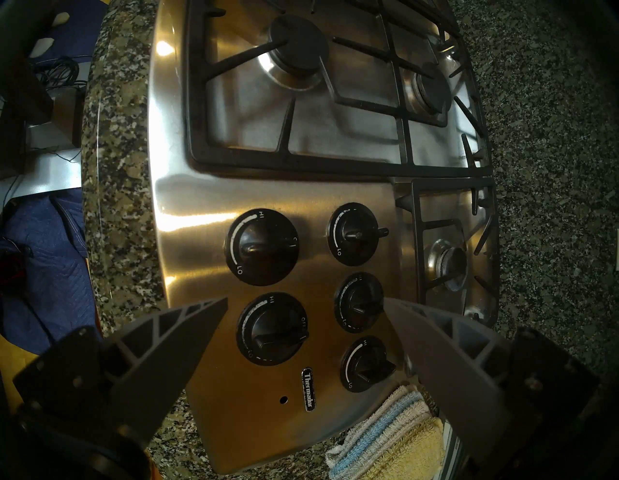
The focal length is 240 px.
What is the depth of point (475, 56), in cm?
39.7
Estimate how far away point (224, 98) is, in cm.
21.2
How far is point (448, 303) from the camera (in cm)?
33.5
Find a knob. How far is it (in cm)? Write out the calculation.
Pixel: (271, 329)
Opposite edges: (245, 357), (298, 301)
Apparent span = √((298 − 245)² + (357 − 301)²) = 77 px
Real span ≈ 6.8 cm
Distance from the camera = focal length × real span / apparent span = 240 × 6.8 / 77 = 21.2 cm
